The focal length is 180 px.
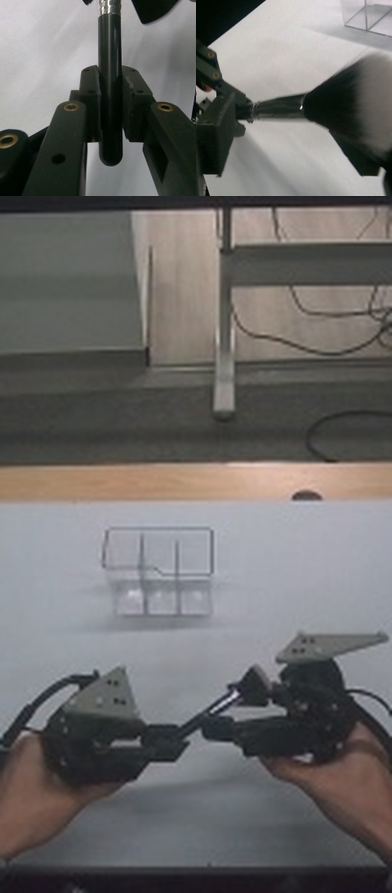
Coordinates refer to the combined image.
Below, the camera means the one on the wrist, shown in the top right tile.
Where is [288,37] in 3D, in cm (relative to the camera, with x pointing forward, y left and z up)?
(33.1, 1.1, 11.3)

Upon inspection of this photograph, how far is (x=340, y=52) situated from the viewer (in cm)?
26.4

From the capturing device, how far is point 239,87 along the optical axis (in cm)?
29.5

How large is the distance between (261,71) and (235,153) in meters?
0.143

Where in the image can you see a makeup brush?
(345, 98)

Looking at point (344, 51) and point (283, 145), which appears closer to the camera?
point (283, 145)

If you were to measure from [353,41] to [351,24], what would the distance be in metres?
0.038

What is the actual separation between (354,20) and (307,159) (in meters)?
0.228

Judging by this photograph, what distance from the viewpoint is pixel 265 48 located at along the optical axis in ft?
1.103

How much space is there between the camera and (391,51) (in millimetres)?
238

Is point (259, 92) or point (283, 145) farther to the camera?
point (259, 92)

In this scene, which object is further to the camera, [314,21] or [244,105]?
[314,21]

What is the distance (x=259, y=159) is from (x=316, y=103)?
0.156 metres

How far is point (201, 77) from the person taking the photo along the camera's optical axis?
0.151 metres

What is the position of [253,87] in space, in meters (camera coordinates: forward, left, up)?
(0.283, 0.066, 0.018)

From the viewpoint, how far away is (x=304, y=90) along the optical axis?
0.804 ft

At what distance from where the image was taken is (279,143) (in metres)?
0.209

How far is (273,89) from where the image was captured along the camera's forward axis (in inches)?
10.43
